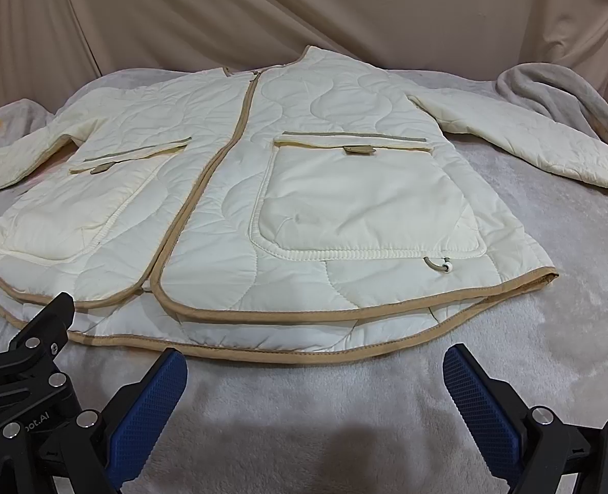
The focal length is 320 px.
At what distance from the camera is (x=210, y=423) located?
12.8cm

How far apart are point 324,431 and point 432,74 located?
2.150 feet

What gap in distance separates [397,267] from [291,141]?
18.9 centimetres

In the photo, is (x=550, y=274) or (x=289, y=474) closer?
(x=289, y=474)

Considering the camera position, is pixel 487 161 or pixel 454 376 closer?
pixel 454 376

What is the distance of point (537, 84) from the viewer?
17.27 inches

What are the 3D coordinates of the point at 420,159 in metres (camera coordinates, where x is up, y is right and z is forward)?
(0.090, 0.117, 0.300)

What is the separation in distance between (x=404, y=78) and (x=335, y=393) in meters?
0.573

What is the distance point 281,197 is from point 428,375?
16.4 cm

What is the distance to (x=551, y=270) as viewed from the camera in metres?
0.165

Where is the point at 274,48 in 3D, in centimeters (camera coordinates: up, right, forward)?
(41.2, -6.4, 56.5)

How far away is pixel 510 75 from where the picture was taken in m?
0.482

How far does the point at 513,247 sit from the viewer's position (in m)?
0.199

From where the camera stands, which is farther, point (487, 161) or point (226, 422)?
point (487, 161)

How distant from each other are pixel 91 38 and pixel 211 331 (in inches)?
28.12

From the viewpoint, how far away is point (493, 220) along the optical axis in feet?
0.744

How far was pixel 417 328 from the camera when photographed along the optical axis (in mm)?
151

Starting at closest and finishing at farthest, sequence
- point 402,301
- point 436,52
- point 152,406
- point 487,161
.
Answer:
1. point 152,406
2. point 402,301
3. point 487,161
4. point 436,52

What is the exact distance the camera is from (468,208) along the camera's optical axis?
23.9cm

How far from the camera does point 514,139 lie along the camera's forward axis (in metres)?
0.370

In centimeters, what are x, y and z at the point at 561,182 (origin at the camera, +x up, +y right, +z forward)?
(8.8, 32.3, 29.7)

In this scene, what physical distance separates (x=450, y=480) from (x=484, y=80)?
29.01 inches

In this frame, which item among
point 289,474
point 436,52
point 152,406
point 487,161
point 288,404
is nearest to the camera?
point 152,406
